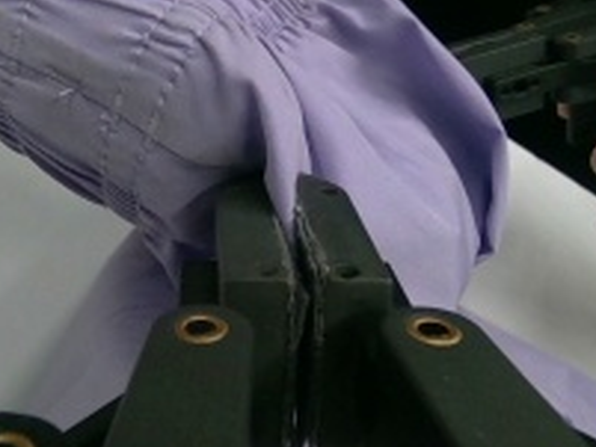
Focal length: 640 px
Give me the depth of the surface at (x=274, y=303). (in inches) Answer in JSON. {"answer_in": 3.2}
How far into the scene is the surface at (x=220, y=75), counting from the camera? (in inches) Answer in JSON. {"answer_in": 3.7}
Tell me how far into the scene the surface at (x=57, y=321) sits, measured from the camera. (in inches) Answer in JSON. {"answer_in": 7.3}
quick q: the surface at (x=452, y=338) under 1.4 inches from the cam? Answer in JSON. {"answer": false}
